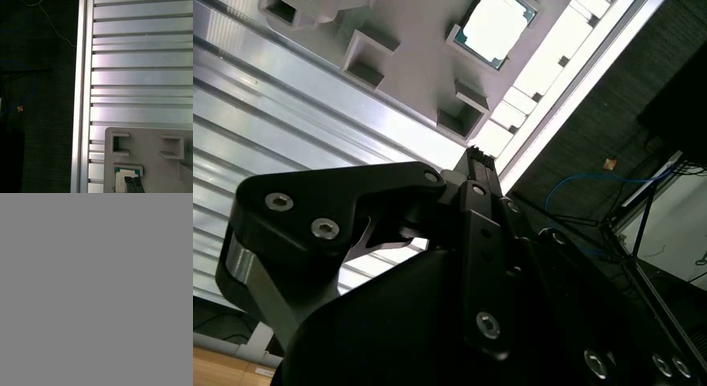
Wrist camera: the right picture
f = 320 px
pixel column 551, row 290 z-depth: 8.3 centimeters
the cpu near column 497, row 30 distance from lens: 26.3 centimeters
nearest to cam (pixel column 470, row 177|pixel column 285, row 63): pixel column 470, row 177
